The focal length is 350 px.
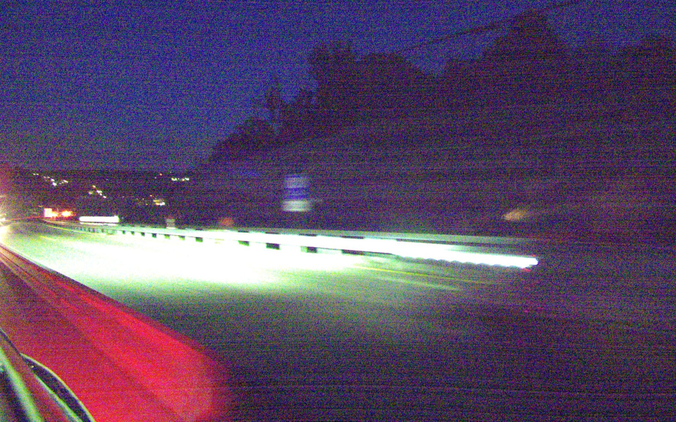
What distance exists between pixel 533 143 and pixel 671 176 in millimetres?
13819

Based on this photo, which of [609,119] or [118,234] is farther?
[609,119]

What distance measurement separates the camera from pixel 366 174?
62889 millimetres

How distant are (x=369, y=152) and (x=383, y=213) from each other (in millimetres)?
12268

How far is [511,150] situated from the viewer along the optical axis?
47.3 metres

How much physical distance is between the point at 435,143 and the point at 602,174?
27.7 metres

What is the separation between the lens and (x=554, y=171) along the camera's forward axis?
143 ft

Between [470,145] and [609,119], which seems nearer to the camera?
[609,119]

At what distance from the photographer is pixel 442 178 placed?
53.0m

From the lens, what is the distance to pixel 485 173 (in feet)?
160

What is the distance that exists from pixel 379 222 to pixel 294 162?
28.3m

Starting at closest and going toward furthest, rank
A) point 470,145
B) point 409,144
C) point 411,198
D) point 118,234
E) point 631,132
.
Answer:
point 118,234 → point 631,132 → point 470,145 → point 411,198 → point 409,144

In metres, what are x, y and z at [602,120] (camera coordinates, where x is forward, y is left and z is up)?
(42.39, -32.59, 10.52)

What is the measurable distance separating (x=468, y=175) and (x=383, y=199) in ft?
48.0

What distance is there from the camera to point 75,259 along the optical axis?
1251cm

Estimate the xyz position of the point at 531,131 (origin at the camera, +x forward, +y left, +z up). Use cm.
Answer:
(4787, -2713, 1038)

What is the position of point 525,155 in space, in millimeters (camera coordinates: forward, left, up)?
(46591, -25571, 6986)

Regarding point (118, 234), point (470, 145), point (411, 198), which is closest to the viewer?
point (118, 234)

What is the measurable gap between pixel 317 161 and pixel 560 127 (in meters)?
42.8

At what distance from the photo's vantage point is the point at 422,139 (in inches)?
2650

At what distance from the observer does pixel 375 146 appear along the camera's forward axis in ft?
213

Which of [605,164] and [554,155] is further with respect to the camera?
[554,155]

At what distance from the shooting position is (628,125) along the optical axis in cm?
4057
